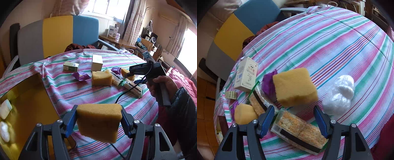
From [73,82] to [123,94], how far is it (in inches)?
8.06

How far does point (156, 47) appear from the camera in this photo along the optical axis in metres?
1.589

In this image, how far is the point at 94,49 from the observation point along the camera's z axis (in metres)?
0.522

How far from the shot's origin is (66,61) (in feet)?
1.258

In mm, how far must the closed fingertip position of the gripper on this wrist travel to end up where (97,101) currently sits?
121

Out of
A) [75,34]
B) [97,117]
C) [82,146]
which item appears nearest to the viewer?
[97,117]

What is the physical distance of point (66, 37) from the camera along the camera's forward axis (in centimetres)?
71.0

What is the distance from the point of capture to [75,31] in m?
0.717

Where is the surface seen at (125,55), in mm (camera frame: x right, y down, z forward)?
(269, -307, 666)

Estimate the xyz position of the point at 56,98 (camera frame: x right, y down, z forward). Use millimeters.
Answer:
(-128, 39, 210)

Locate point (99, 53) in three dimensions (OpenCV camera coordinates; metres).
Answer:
(0.010, -0.234, 0.514)

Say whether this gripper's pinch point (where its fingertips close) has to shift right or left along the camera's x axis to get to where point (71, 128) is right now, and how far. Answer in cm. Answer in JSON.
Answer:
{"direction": "left", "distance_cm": 3.1}

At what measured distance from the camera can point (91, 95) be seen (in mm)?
262

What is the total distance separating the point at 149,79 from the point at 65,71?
345 mm

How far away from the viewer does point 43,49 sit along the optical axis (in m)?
0.639

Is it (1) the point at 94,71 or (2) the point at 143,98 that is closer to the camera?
(2) the point at 143,98

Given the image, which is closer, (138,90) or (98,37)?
(138,90)

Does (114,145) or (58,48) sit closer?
(114,145)

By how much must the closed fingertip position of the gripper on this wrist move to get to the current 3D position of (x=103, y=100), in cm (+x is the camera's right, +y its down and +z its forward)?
(1.9, 1.4, 12.6)

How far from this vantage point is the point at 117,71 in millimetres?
351

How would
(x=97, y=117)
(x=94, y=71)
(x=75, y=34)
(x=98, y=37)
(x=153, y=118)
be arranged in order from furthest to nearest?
1. (x=98, y=37)
2. (x=75, y=34)
3. (x=94, y=71)
4. (x=153, y=118)
5. (x=97, y=117)

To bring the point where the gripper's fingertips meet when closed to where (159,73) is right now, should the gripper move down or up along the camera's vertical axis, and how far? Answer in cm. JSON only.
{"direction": "up", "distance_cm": 7.5}

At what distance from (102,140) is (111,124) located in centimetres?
3.6

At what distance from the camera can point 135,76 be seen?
1.377 ft

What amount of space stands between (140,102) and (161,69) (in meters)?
0.164

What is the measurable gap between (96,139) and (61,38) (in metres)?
0.974

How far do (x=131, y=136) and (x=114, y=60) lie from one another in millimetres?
515
